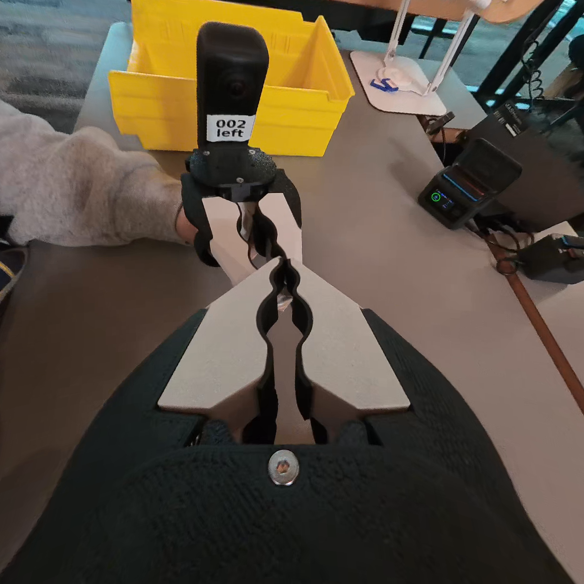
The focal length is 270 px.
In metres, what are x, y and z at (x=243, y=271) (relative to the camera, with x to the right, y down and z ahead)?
(-0.032, -0.014, 0.175)

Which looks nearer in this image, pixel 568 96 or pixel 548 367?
pixel 548 367

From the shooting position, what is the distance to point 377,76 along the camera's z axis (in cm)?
54.9

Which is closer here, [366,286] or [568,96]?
[366,286]

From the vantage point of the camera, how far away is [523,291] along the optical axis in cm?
36.4

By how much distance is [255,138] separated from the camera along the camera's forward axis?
1.208 ft

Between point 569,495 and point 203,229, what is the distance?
406mm

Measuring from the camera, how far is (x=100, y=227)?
26.6cm

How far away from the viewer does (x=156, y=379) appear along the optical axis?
7.1 centimetres

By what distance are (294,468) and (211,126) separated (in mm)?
237

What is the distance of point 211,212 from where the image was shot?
0.632 feet

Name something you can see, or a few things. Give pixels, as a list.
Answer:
- nut (283, 300)

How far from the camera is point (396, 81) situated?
0.543m

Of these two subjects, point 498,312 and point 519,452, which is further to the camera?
point 498,312

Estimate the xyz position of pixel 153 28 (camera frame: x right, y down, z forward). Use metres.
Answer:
(-0.211, -0.399, 0.383)

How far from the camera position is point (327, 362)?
0.077 meters

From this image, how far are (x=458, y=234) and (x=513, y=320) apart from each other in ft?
0.443

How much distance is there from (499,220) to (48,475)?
0.616 meters
